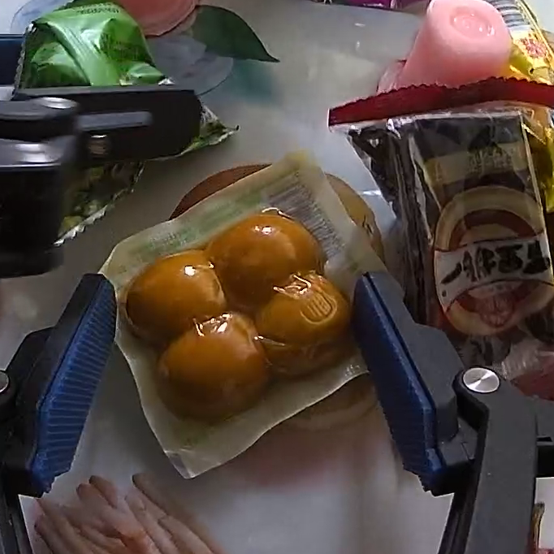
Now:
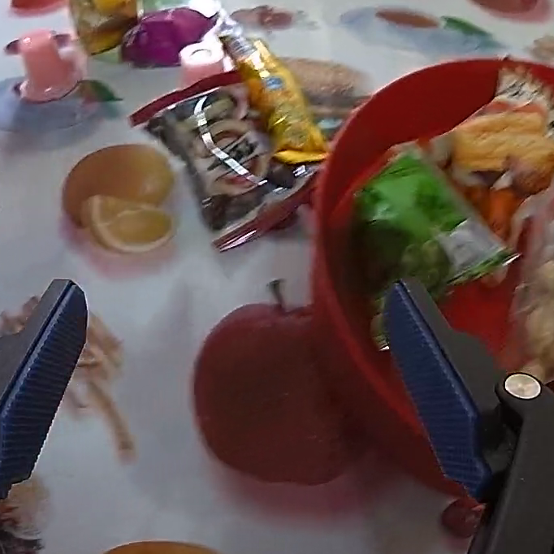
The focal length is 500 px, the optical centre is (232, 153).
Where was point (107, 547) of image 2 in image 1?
out of view
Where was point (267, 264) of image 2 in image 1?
hidden
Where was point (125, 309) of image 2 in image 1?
[274, 536]
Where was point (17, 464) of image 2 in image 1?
on the gripper
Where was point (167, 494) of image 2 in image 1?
out of view
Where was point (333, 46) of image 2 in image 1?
out of view
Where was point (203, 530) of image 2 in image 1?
out of view
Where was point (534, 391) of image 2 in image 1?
on the gripper
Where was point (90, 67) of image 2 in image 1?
out of view
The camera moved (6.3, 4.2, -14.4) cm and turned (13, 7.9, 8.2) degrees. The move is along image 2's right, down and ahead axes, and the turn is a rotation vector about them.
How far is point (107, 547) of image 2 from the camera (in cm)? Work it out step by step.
Match in image 1: out of view, so can't triangulate
Depth by eye ~ 14.2 cm
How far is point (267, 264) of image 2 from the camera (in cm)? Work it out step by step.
Match in image 1: hidden, so can't triangulate
Depth by eye ~ 23.2 cm
